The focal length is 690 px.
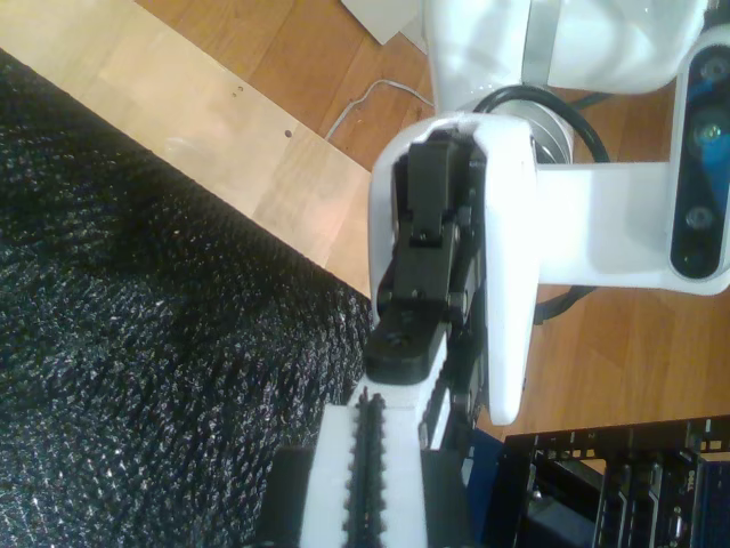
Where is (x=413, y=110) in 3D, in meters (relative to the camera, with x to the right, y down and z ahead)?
(0.119, -0.481, 2.077)

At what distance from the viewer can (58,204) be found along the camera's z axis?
1.553 feet

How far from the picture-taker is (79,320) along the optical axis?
46.5 cm

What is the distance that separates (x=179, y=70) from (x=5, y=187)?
0.265 meters

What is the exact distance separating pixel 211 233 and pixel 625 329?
201.3 cm

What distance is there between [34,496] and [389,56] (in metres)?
1.822

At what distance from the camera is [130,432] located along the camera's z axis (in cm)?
46.9

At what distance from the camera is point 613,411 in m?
2.163

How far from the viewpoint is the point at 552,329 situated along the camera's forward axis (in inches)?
82.32

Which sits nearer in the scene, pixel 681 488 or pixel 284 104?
pixel 681 488

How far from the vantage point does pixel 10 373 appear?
43.6 cm

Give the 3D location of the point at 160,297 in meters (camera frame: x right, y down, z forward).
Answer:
(-0.153, 0.019, 0.499)

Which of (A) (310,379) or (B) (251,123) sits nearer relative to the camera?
(A) (310,379)

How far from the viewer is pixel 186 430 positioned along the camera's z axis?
490 mm

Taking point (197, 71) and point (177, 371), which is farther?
point (197, 71)

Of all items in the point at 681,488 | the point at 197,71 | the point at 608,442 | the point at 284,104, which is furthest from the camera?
the point at 284,104

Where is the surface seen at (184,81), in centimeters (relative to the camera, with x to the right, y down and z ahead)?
(-18.3, -18.4, 67.6)

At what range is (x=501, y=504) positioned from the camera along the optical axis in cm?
69.4

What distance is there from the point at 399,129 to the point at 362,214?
131.4 centimetres

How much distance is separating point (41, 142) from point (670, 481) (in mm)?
523

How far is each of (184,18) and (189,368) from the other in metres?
1.412

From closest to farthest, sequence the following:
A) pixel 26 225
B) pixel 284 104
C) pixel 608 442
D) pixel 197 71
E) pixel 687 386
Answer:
pixel 26 225, pixel 608 442, pixel 197 71, pixel 284 104, pixel 687 386

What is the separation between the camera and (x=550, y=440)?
68.7 cm
